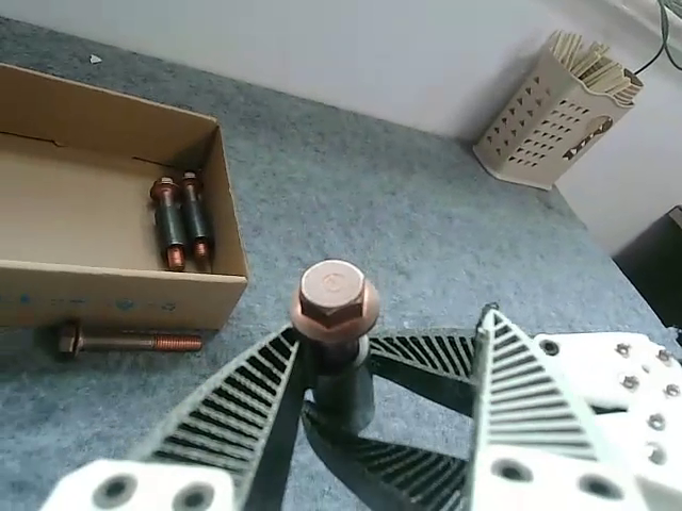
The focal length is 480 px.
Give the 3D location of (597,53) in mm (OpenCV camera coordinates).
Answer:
(369, -292, 694)

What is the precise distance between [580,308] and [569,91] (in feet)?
0.994

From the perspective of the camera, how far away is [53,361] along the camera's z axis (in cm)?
24.1

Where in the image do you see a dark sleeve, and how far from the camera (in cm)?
(342,399), 12.7 cm

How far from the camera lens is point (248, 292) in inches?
12.98

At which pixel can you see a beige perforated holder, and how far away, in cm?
(559, 108), 68.6 cm

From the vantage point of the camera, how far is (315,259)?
0.385m

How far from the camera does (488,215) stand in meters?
0.599

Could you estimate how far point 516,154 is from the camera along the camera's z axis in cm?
73.9

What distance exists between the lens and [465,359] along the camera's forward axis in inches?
5.74

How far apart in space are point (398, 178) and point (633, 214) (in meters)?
0.945

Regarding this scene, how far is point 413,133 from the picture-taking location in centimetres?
64.9

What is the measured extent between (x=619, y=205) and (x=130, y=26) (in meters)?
1.106

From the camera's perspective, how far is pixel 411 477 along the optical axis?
11.7 centimetres

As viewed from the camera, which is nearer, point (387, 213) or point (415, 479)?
point (415, 479)

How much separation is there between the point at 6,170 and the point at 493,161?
2.010 feet

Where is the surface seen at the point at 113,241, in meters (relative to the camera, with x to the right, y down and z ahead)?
(-0.142, -0.009, 0.301)

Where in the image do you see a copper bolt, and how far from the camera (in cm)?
(335, 296), 10.7 cm

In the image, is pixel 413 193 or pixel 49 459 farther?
pixel 413 193

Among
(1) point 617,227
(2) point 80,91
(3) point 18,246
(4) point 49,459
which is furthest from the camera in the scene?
(1) point 617,227
